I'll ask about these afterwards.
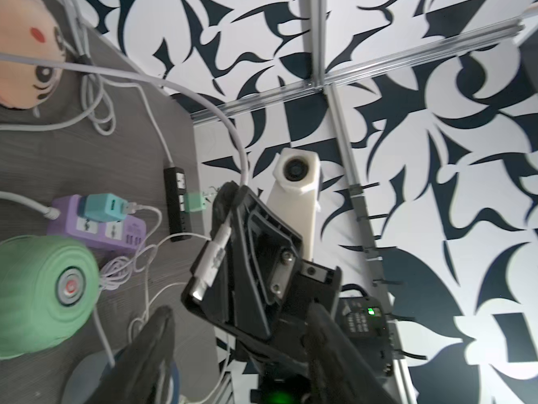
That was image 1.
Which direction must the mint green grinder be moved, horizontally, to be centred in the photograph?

right

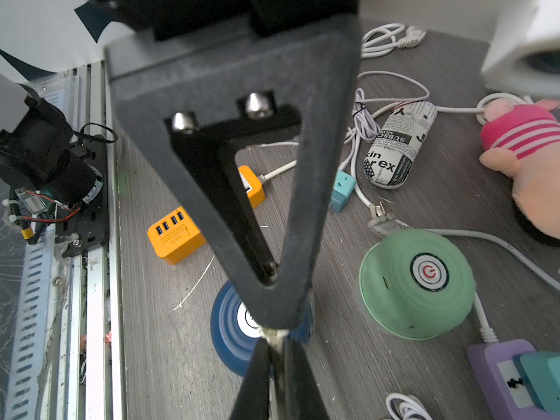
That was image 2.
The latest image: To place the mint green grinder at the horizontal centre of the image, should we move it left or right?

left

